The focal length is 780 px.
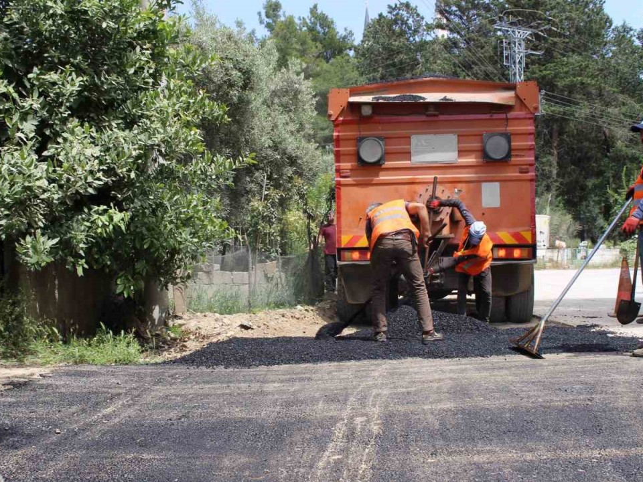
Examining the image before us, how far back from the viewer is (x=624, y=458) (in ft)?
11.0

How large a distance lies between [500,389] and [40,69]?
15.8ft

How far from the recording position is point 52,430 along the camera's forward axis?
410cm

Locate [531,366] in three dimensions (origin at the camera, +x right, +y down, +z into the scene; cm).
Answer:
(144, 86, 530)

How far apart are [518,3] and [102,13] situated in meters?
41.0

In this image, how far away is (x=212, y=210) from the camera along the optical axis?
7.68m

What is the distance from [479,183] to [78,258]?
4597 mm

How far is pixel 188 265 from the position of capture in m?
7.66

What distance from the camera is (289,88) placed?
64.1ft

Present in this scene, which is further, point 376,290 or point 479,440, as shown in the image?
point 376,290

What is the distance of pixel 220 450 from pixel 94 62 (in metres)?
4.57

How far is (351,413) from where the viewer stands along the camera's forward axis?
4185 mm

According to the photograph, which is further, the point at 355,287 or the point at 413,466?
the point at 355,287

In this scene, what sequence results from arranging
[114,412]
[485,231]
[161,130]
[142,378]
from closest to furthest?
[114,412] → [142,378] → [161,130] → [485,231]

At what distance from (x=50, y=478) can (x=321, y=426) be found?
4.31 feet

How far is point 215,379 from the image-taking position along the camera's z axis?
5.48m

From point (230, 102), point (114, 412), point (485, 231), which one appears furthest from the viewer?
point (230, 102)

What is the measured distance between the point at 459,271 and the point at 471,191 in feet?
3.11

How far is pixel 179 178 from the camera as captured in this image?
7.39 meters

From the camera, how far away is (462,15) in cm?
4600

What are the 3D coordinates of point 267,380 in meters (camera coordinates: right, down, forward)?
(-0.37, 0.96, 5.34)

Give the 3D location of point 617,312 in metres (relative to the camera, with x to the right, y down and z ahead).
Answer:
(2.43, 0.59, 6.32)

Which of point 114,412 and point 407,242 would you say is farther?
point 407,242
